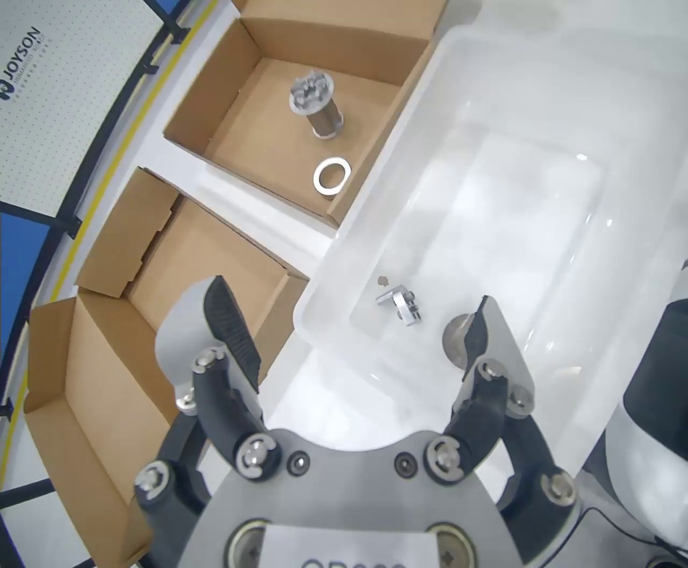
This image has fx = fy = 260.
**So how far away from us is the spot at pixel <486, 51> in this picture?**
22.5 cm

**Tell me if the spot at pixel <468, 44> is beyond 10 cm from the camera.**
yes

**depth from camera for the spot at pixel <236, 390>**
8.0 cm

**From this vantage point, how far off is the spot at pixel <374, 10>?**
25.3 cm

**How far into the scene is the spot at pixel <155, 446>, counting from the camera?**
27.6 cm

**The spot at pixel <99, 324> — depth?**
32.5 cm

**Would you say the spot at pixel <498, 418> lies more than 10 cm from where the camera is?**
no

